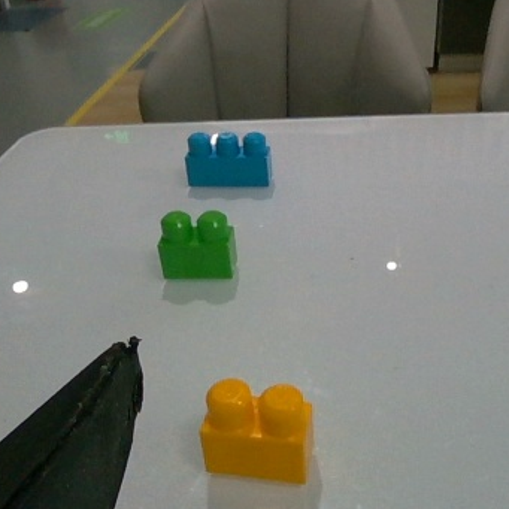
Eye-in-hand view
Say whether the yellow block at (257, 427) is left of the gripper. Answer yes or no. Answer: yes
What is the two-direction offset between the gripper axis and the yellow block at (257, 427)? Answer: 41 mm left / 220 mm down
